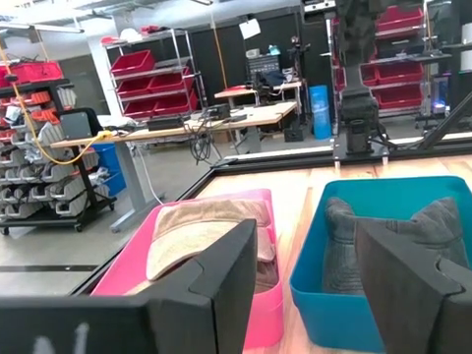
Operator: For this image, determine the depth of the pink bin seen at (x=124, y=275). I need it in centimeters. Leave out the unit.
Robot: 37.4
Operator: What's the distance from the claw tips to the hat seen at (x=194, y=222), in centimeters? Leave out the unit.
Robot: 30.5
Operator: In the wrist camera's image, what's the vertical gap between the pink bin seen at (x=124, y=275) and the gripper's pointing direction, in centimeters?
Robot: 17.9 down
Operator: How much further along its pointing direction must the tool tip go to reach the level of the blue tray seen at (x=336, y=315), in centimeters? Leave out the unit.
Robot: 12.2
Operator: How far is the blue tray seen at (x=336, y=315) displaced vertically from the end effector's aim, in the end effector frame, in centimeters?
Robot: 14.8 down
Operator: Looking at the image, is the blue tray seen at (x=336, y=315) situated on the gripper's left or right?
Robot: right
Operator: Sideways distance, fingertips to the pink bin seen at (x=124, y=275), in centimeters?
Robot: 19.4 to the left
